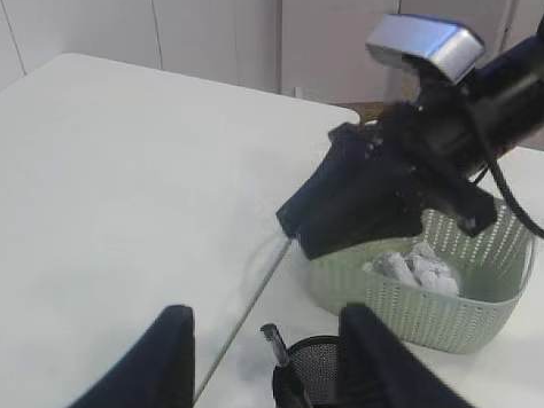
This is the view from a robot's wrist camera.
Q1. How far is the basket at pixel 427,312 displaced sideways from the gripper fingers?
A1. 149 mm right

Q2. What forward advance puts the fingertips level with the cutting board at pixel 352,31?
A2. There isn't a cutting board in this view.

